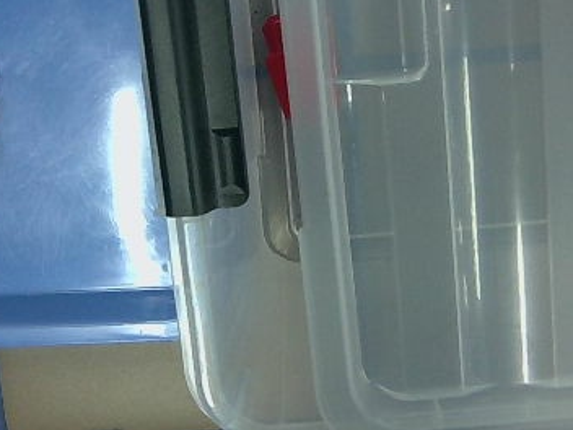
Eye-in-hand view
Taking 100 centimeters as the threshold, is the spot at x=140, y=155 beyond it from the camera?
No
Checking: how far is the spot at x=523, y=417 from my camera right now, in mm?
307 millimeters
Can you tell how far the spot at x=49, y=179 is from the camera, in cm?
46.4 centimeters
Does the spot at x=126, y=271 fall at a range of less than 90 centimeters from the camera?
Yes
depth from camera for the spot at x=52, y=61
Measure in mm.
446 millimeters
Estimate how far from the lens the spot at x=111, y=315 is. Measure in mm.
469 millimeters
